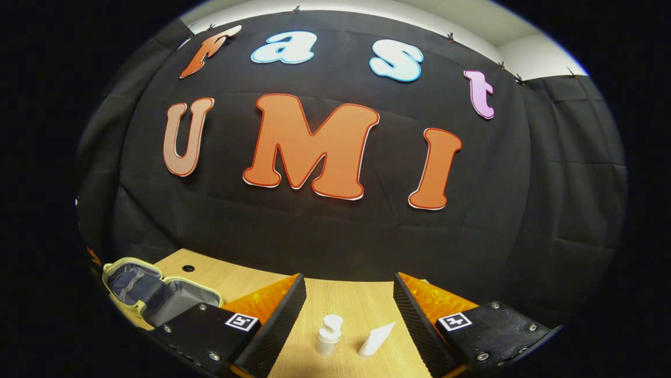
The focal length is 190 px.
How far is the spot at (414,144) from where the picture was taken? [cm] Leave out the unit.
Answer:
55.1
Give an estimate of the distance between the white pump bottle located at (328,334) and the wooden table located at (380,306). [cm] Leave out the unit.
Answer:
33.7
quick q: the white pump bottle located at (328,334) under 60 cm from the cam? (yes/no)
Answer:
yes
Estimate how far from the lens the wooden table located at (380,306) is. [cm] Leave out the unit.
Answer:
50.4
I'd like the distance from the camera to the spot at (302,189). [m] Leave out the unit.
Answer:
0.547
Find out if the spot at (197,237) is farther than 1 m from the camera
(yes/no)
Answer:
no
